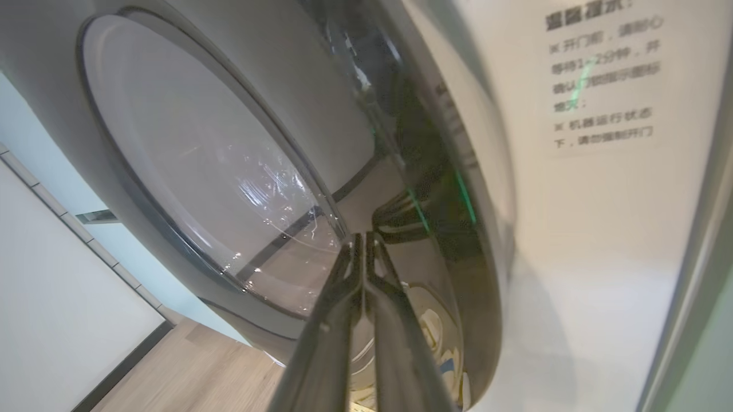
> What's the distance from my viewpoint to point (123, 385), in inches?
about 27.6 in
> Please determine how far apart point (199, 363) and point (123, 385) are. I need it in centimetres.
about 22.8 cm
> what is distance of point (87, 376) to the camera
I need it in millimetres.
about 779 mm
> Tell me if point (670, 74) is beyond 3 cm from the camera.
yes
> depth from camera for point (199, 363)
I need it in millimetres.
about 697 mm
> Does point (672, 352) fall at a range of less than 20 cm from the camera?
yes
